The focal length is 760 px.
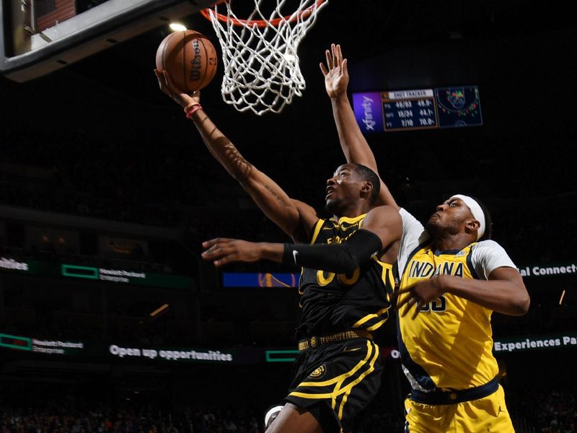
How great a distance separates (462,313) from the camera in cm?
406

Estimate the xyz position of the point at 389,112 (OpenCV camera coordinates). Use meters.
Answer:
(2.70, -2.76, 20.38)

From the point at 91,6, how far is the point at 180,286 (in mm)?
17260

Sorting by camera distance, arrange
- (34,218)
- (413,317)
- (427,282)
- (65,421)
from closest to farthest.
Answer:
(427,282) → (413,317) → (65,421) → (34,218)

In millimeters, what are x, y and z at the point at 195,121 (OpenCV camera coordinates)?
(-516, -528, 4258)

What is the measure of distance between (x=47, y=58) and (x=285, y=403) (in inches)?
90.3

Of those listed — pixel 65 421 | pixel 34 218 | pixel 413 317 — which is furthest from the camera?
pixel 34 218

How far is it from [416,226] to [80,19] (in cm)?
224

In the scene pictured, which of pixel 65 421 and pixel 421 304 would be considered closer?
pixel 421 304

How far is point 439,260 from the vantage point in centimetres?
421

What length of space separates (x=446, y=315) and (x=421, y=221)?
19.2 meters

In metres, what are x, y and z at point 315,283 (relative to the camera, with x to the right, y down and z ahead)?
(0.13, 0.34, 3.81)

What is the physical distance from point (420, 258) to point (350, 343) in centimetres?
87

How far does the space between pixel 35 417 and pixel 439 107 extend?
496 inches

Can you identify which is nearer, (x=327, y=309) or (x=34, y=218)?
(x=327, y=309)

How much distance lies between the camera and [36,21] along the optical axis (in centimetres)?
441

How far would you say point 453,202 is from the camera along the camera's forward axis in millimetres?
4395

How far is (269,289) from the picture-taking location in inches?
862

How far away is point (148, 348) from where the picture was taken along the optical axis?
1961cm

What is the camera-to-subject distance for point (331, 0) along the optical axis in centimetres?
1712

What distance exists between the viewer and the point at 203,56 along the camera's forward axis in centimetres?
460

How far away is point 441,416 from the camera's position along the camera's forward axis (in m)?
3.95

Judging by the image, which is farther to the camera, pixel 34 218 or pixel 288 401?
pixel 34 218
